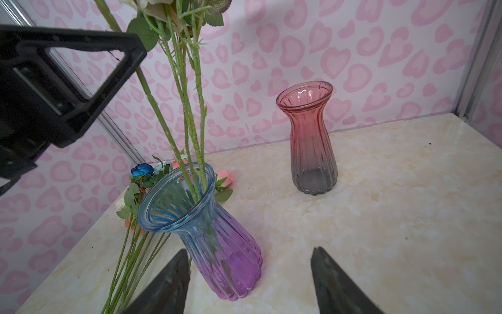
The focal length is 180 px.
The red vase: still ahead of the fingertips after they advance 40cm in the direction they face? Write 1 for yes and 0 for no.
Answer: 0
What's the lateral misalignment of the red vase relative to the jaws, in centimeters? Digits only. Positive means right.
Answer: 12.0
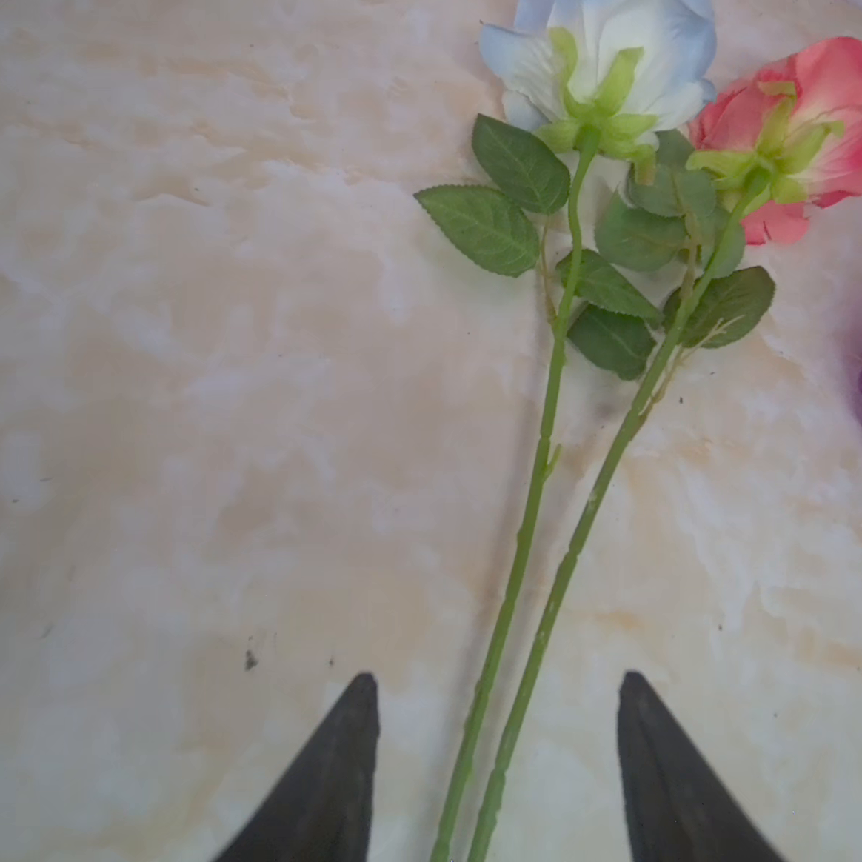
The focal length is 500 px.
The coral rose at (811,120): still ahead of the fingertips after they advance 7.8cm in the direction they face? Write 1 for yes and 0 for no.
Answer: 1
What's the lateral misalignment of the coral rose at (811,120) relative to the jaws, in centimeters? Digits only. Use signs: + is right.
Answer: 13.8
